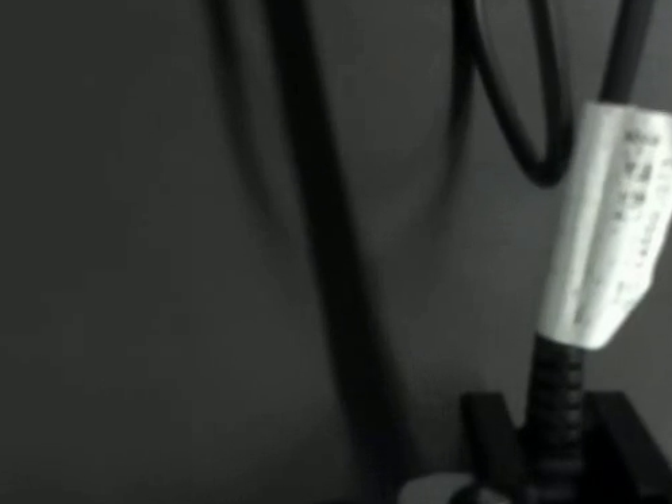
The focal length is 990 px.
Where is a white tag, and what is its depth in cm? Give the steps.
Pixel: (638, 146)
Endpoints: (587, 348), (647, 111)
Span in pixels = sqrt((647 - 587)^2 + (348 - 111)^2) = 244 px
True span ≈ 3.7 cm
Depth = focal length * true span / span in pixels = 990 * 3.7 / 244 = 15.0 cm
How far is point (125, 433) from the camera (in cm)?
17.1
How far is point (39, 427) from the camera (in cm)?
16.7
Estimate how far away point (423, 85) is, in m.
0.189
